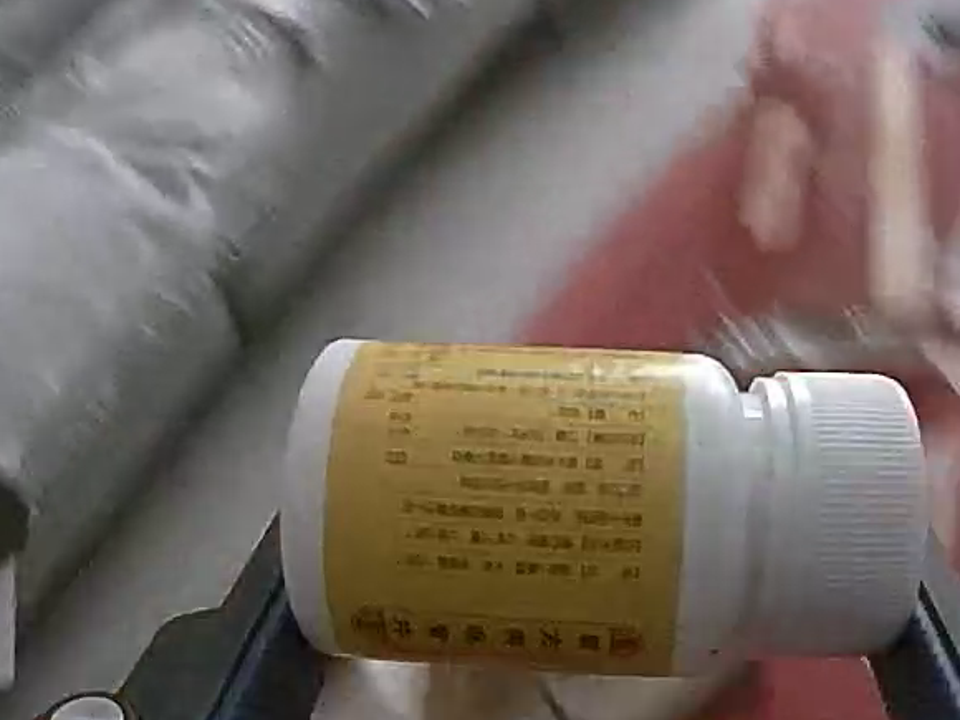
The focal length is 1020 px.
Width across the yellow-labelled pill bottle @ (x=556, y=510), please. 0.031 metres
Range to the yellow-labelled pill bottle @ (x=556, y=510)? 0.090 metres
